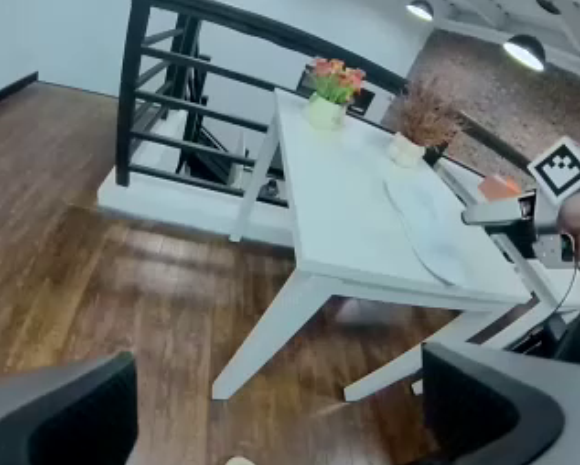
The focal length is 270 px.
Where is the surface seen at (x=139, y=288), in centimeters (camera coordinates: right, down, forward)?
(-61.3, 23.5, 103.9)

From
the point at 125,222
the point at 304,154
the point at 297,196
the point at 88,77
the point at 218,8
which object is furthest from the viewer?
the point at 88,77

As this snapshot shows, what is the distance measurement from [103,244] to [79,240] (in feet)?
0.364

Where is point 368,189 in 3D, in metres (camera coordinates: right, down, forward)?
(0.177, -0.096, 0.602)

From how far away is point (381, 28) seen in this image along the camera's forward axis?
16.655 ft

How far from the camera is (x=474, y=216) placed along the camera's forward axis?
355 mm

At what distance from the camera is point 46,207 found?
107.1cm

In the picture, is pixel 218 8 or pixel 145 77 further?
pixel 145 77

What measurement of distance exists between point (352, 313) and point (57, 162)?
1.891 m

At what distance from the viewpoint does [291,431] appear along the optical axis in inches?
34.64

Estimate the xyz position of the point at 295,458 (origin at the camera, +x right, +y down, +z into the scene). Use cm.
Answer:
(2.4, 78.1, 81.1)

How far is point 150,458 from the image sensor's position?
2.128 ft

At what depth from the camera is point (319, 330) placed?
1.256 metres

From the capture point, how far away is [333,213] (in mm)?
469

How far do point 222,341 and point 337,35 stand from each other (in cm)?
626.6

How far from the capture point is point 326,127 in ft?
2.597

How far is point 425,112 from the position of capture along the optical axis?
2.305ft

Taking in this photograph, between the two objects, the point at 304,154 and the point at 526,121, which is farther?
the point at 526,121

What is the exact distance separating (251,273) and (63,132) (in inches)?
63.91

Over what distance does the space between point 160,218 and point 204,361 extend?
2.508 ft

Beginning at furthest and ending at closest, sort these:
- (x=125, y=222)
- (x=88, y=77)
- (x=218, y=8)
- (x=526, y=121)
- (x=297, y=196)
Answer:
(x=526, y=121), (x=88, y=77), (x=125, y=222), (x=218, y=8), (x=297, y=196)

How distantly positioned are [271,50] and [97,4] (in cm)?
354.9

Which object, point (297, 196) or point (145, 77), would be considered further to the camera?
point (145, 77)
